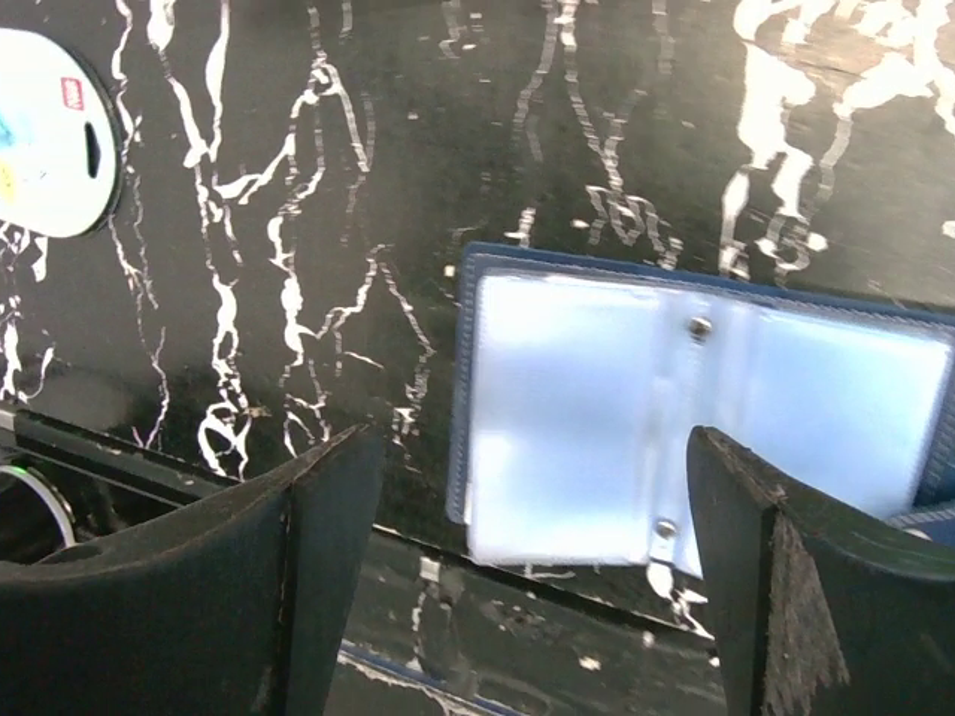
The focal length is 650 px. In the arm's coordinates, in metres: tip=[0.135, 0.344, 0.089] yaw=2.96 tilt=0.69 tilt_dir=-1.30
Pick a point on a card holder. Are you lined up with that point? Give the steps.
Card holder: pixel (617, 354)
Spot straight below the gripper: (607, 368)
Error right in the picture ≈ 0.002 m
Error up in the picture ≈ 0.004 m
Picture right, in the arm's axes = (cos(yaw), sin(yaw)) = (cos(2.96), sin(2.96)) = (-0.984, 0.181)
Picture up, in the arm's axes = (-sin(yaw), cos(yaw)) = (-0.181, -0.984)
Move = error right × picture right + error up × picture up = 0.002 × (-0.984, 0.181) + 0.004 × (-0.181, -0.984) = (-0.003, -0.004) m
New position = tip + move = (0.135, 0.344) + (-0.003, -0.004) = (0.132, 0.340) m
Distance to move = √((-0.003)² + (-0.004)²) = 0.005 m
Lined up (within 0.02 m)? 0.005 < 0.02, so yes
